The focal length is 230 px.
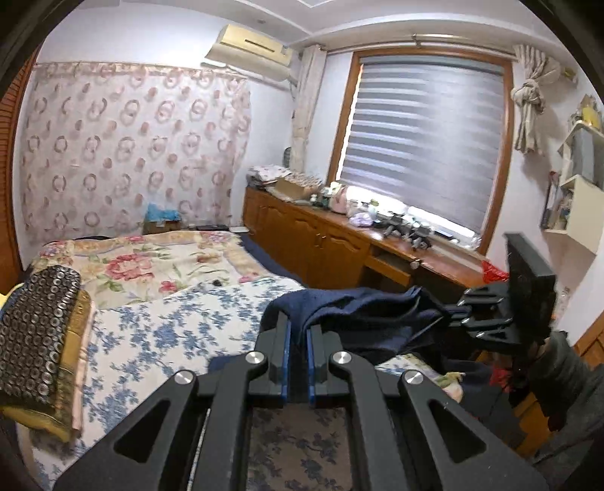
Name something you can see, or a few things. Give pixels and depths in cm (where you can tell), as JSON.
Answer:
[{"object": "pillow", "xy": [34, 332]}, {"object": "wooden cabinet", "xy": [313, 242], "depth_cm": 175.1}, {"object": "navy blue garment", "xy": [362, 317]}]

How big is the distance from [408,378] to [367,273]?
1.514m

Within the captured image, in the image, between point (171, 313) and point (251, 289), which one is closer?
point (171, 313)

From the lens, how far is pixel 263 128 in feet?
7.178

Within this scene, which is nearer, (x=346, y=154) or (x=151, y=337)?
(x=151, y=337)

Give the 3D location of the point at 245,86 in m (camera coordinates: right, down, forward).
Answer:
(-0.539, -1.617, 1.822)

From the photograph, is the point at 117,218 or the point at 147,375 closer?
the point at 147,375

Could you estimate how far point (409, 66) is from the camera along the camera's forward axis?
1371 millimetres

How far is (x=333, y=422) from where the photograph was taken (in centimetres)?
27.8

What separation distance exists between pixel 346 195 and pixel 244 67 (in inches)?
63.67

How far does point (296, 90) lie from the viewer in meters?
2.165

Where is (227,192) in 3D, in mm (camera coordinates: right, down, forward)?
(-731, -596, 2212)

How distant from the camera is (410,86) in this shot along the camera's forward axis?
1433 millimetres

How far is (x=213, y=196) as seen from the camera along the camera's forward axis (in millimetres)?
2129

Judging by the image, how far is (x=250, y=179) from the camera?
7.688 ft

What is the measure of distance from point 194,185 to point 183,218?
325 mm

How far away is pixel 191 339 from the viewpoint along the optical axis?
372 mm

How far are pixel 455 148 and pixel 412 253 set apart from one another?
89.8 cm
